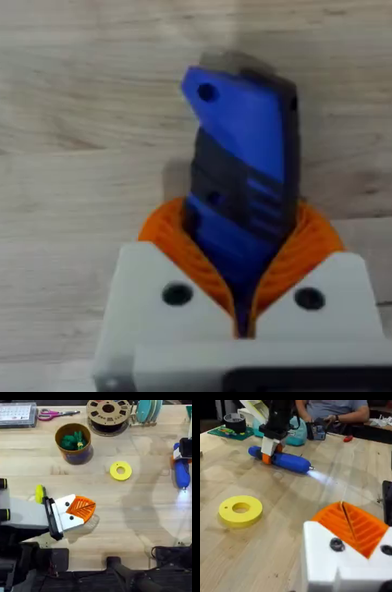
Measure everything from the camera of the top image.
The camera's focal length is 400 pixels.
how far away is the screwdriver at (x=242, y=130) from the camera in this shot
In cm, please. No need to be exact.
Roughly 17 centimetres.
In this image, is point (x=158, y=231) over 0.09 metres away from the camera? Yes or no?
Yes.
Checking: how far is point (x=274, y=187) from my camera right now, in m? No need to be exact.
Roughly 0.18 metres.
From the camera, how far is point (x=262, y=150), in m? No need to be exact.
Roughly 0.17 metres.
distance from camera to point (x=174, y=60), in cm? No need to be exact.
Roughly 18 centimetres.
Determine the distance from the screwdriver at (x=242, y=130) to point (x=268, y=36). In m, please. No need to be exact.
Roughly 0.04 metres.
